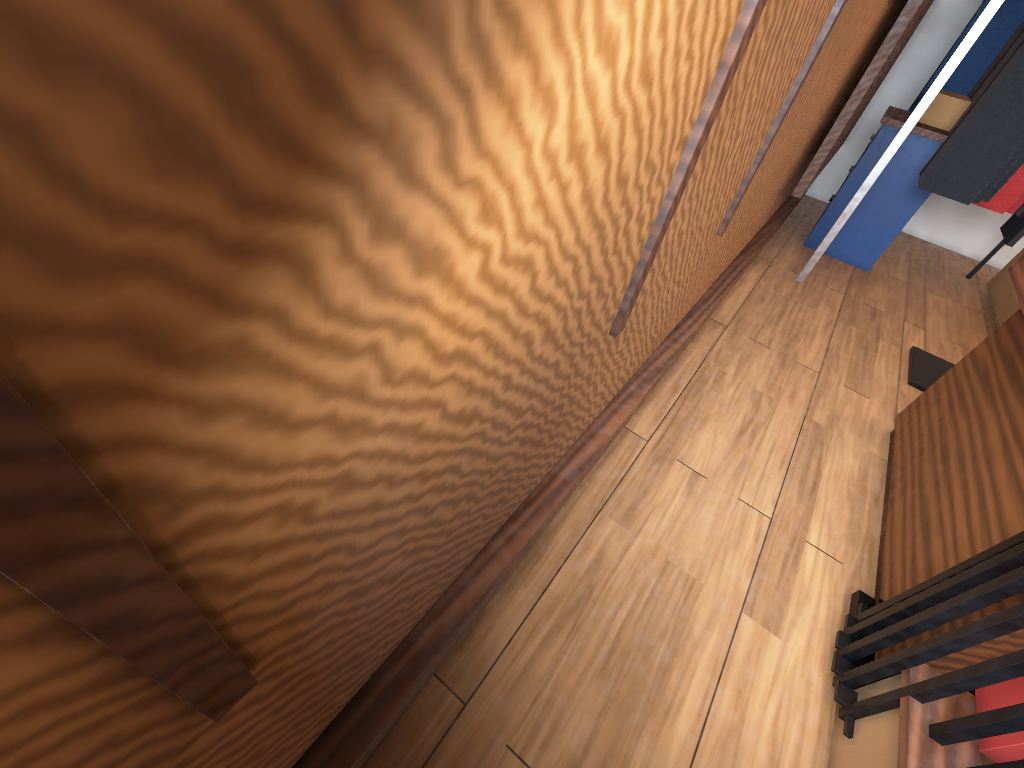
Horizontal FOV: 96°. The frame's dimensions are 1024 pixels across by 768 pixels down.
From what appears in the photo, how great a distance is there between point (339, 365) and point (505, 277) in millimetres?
238

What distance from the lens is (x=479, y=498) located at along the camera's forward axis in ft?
3.24

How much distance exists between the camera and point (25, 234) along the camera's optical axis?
0.615 feet

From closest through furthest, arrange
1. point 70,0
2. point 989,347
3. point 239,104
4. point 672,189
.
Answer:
1. point 70,0
2. point 239,104
3. point 672,189
4. point 989,347

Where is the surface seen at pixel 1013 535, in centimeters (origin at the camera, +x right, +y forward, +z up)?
(126.3, 115.5, -38.2)

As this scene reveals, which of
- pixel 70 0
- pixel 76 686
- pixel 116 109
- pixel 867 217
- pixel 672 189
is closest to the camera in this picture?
pixel 70 0

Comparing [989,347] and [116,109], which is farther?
[989,347]

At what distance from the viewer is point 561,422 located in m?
1.27

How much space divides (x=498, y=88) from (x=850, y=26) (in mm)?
2165

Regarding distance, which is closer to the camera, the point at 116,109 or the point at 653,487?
the point at 116,109

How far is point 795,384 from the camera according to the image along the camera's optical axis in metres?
2.35

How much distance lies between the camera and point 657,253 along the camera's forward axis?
1125 mm

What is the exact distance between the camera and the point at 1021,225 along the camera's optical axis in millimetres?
3450

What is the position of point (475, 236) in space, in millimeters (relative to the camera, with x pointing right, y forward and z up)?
(-36, 450, 145)

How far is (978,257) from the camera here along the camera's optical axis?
164.65 inches

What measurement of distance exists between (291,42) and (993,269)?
5935mm

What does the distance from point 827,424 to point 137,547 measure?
2.55m

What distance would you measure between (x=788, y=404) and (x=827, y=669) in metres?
1.21

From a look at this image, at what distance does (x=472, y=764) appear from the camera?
106.6 cm

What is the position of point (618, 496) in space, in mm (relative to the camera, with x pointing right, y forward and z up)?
(387, 1667, -409)

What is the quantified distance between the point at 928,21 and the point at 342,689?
5.79m

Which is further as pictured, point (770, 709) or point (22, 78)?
point (770, 709)

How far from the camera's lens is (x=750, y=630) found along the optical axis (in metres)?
1.40
